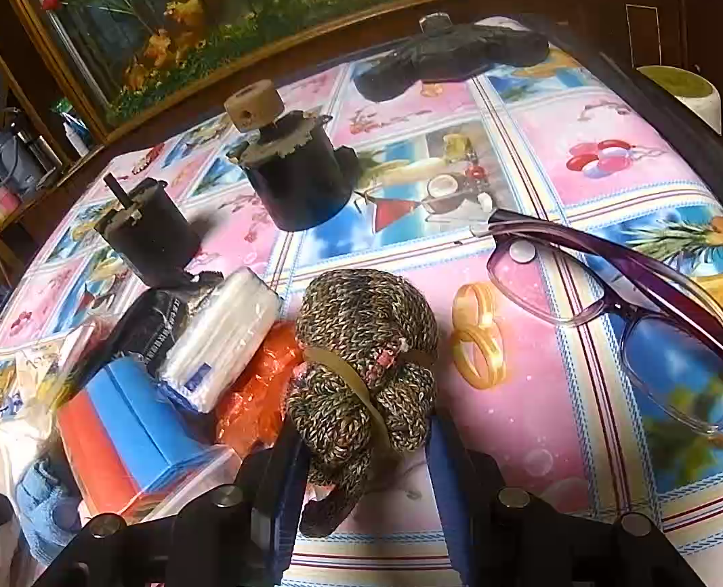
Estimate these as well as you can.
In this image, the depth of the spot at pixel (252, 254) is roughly 27.1 centimetres.
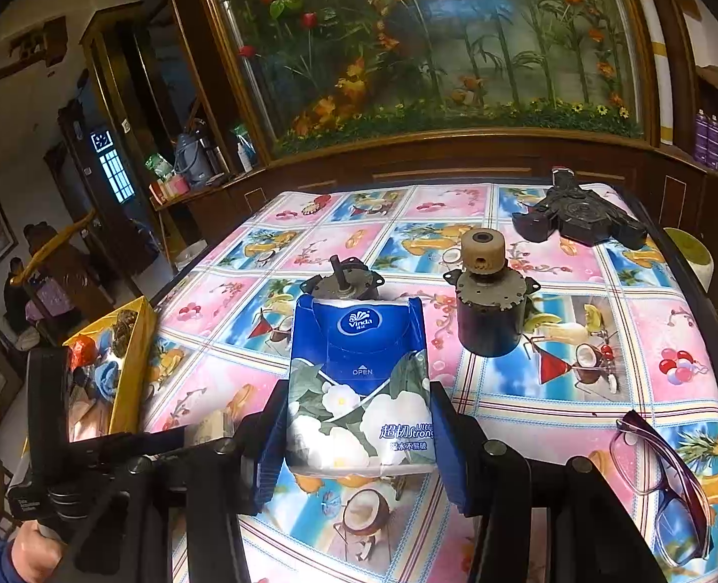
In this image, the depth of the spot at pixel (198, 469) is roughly 6.1 centimetres.
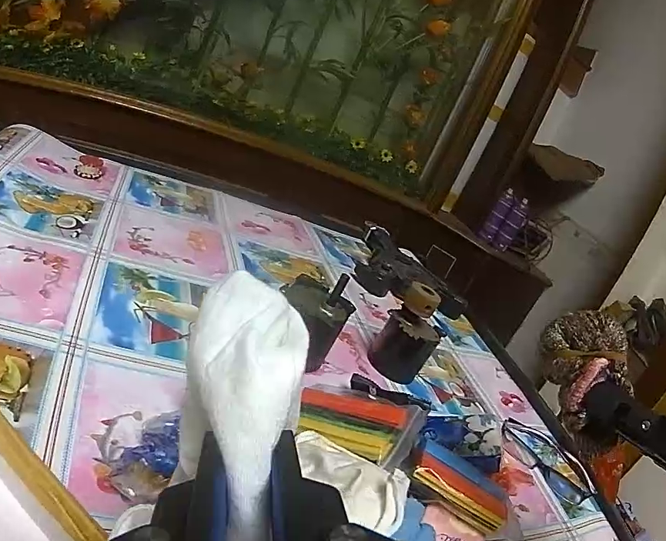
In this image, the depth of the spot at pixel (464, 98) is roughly 160.7 centimetres.
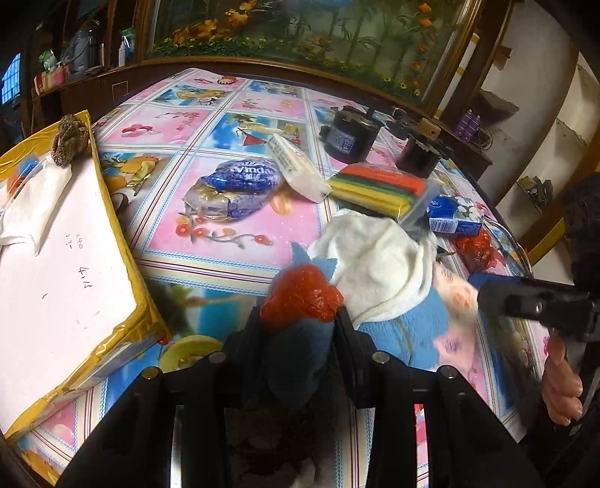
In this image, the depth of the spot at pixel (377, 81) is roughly 103.5 centimetres.
